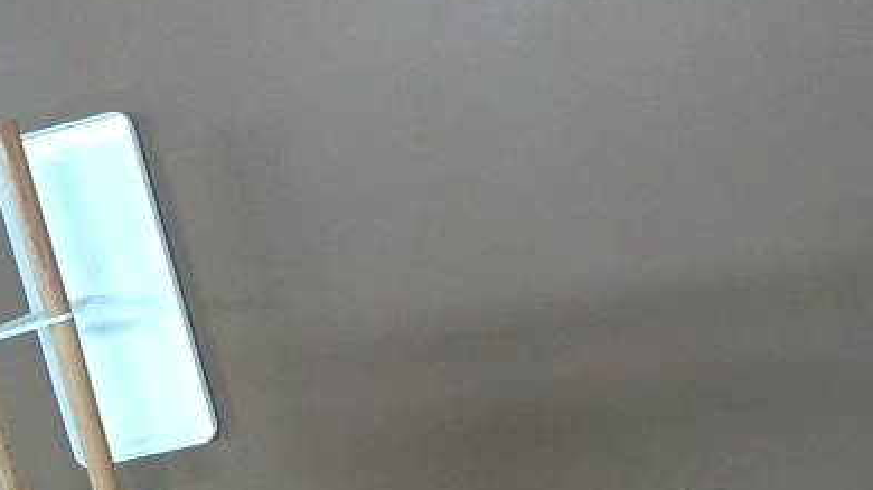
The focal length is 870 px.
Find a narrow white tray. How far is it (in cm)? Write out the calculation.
Position in the image: (86, 162)
Edge pixels: (75, 122), (168, 449)
Span in pixels = √((168 − 75)² + (449 − 122)²) = 340 px
Real span ≈ 24.0 cm
Depth = focal length × real span / span in pixels = 870 × 24.0 / 340 = 61.4 cm
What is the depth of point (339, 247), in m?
0.598
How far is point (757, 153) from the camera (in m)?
0.574
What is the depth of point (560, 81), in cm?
57.8
